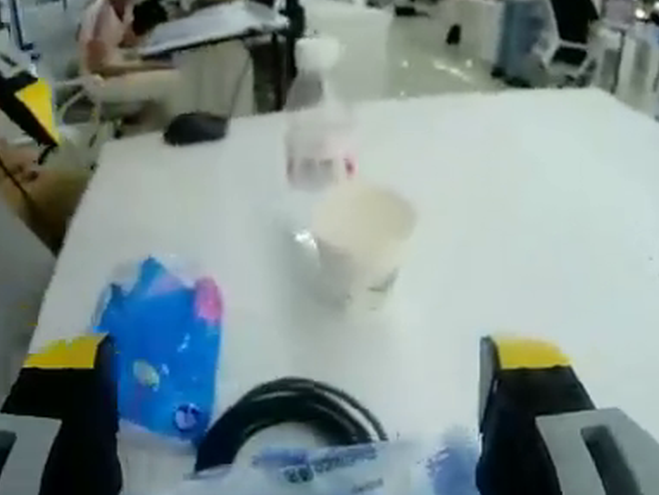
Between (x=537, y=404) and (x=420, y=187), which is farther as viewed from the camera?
(x=420, y=187)

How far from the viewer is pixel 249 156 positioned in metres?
0.46

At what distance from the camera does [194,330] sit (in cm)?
24.1

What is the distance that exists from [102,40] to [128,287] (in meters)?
1.58

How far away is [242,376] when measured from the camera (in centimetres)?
23.1

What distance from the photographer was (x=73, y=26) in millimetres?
2343

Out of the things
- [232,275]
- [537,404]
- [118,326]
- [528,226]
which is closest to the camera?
[537,404]

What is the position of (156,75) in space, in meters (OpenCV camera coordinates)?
(-0.777, -0.756, 1.376)

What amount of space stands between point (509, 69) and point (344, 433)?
11.959 ft

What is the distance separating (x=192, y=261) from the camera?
31.2cm

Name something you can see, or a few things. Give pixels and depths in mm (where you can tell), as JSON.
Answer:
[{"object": "plastic bottle", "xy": [318, 140], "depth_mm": 257}, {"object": "paper cup", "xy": [357, 240], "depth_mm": 220}, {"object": "counter", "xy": [633, 275]}]

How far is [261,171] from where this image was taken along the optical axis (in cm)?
42.8

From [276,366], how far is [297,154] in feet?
0.51

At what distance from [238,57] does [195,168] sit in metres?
1.46

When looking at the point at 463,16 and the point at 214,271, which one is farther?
the point at 463,16

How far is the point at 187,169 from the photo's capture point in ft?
1.42

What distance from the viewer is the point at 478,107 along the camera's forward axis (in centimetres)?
59.2

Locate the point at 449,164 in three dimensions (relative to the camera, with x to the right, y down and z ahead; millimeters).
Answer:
(154, -100, 439)
